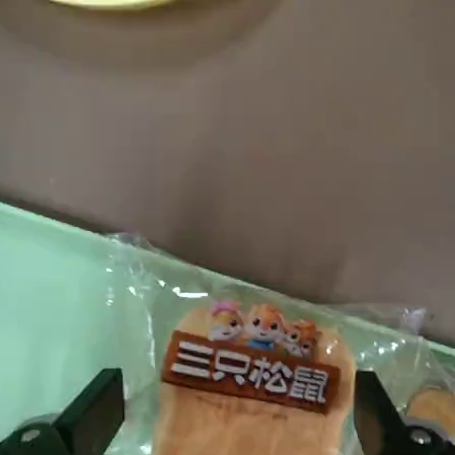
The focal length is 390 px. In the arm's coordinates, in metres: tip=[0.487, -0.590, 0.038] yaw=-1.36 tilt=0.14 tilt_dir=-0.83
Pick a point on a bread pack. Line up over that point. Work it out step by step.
Bread pack: at (251, 427)
Going straight down, the gripper lands at: (241, 376)
Gap right in the image ≈ 0.003 m
Gap up in the image ≈ -0.017 m
Image right, in the arm's axes = (cos(yaw), sin(yaw)) = (cos(-1.36), sin(-1.36)) = (0.209, -0.978)
Image up, in the arm's axes = (-sin(yaw), cos(yaw)) = (0.978, 0.209)
Move = gap right * image right + gap up * image up = 0.003 * (0.209, -0.978) + (-0.017) * (0.978, 0.209) = (-0.016, -0.006) m
Target = tip + move = (0.487, -0.590) + (-0.016, -0.006) = (0.471, -0.596) m
Length of the move = sqrt((-0.016)^2 + (-0.006)^2) = 0.017 m
Already lined up (within 0.02 m)? 0.017 < 0.02, so yes
